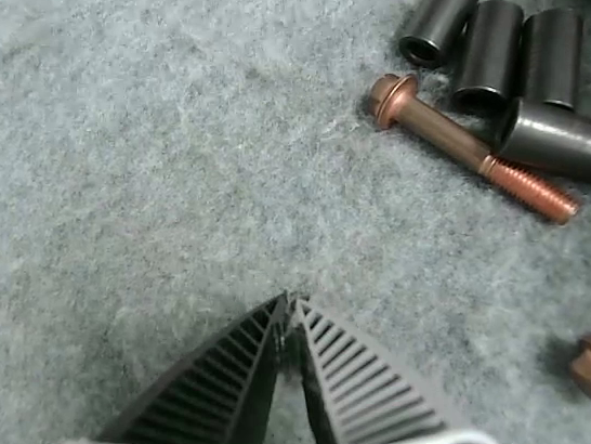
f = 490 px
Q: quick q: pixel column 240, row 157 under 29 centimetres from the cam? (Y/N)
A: Y
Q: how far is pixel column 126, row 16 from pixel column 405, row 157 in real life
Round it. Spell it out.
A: sixteen centimetres
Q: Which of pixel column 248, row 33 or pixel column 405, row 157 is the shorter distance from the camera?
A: pixel column 405, row 157
